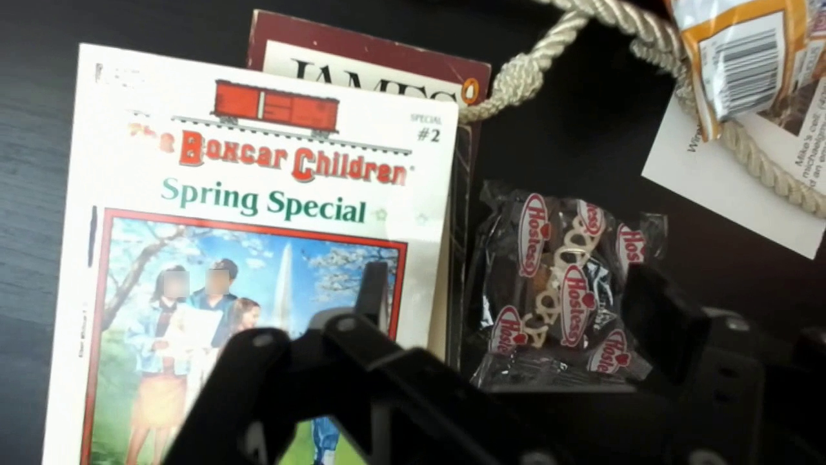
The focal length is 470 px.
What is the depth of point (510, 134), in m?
0.238
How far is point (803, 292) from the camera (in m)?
0.281
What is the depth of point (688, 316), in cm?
12.6
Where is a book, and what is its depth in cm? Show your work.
Position in the image: (253, 188)
Endpoints: (61, 253), (433, 287)
Size in pixels = sqrt((433 - 61)^2 + (287 - 253)^2) = 374 px
Actual size: about 13.5 cm
Distance = focal length * actual size / size in pixels = 470 * 13.5 / 374 = 17.0 cm
